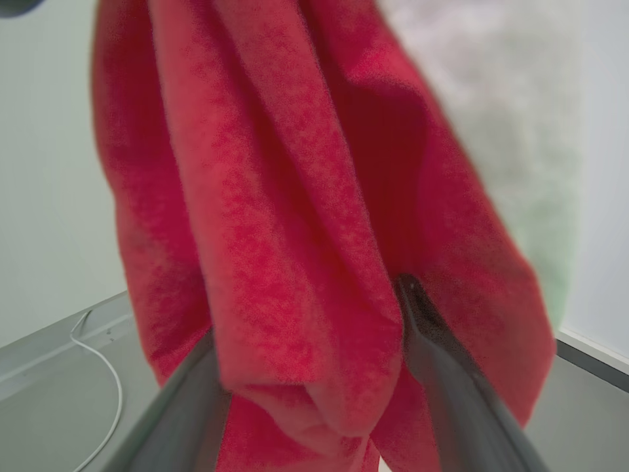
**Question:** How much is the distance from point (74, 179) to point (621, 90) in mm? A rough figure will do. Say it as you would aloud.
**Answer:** eight hundred eighty-six millimetres

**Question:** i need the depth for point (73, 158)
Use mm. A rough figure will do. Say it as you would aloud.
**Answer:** five hundred seventy-five millimetres

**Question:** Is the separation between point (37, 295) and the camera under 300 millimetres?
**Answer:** no

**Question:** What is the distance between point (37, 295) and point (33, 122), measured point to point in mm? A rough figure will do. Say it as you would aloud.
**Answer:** two hundred ninety-eight millimetres

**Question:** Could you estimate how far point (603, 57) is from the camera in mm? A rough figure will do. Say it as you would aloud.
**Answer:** four hundred forty-three millimetres

